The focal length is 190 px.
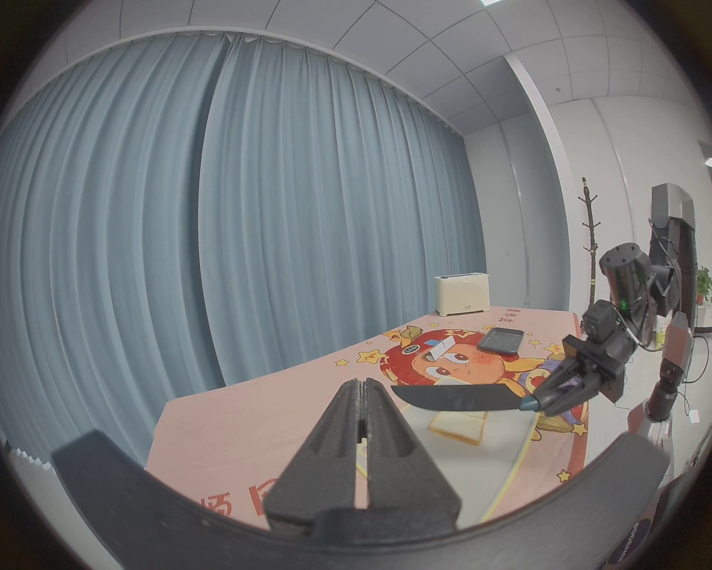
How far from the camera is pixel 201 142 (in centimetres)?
64.9

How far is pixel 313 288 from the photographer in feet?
3.492

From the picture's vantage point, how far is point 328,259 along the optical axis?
3.644 ft

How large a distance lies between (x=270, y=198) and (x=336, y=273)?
0.562 meters

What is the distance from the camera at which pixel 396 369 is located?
0.432m

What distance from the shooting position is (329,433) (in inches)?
2.19

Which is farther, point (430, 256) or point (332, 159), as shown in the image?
point (430, 256)

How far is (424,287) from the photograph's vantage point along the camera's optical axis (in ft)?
5.396

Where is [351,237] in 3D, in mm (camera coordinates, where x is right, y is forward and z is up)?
(-22, 1178, 283)

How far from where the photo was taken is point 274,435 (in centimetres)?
24.9

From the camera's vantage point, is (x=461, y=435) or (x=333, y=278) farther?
(x=333, y=278)

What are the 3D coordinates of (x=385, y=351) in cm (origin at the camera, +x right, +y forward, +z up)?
(8.6, 53.4, -19.6)

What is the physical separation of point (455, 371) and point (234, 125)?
4.571ft

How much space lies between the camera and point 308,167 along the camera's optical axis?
1.011m

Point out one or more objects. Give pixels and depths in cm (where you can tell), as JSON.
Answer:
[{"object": "bread", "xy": [459, 426], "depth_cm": 21.8}, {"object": "dark plate", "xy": [501, 340], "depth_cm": 44.3}, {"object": "knife", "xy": [459, 395]}]

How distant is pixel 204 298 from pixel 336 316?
71.0 cm

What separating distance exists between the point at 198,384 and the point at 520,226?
348.1 cm

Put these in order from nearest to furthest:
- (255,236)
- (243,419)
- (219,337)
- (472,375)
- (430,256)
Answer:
1. (243,419)
2. (472,375)
3. (219,337)
4. (255,236)
5. (430,256)
